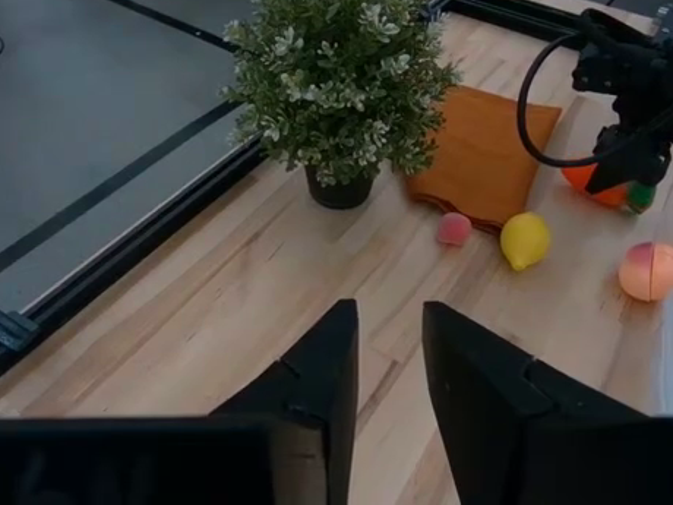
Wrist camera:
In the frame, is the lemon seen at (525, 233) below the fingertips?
no
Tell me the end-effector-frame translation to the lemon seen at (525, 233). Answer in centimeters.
14.8 to the right, 7.9 down, 30.7 forward
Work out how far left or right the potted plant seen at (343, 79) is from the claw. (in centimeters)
1.5 to the left
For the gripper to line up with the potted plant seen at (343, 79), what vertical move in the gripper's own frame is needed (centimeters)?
5.2 up
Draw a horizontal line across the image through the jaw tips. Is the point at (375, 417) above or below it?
below
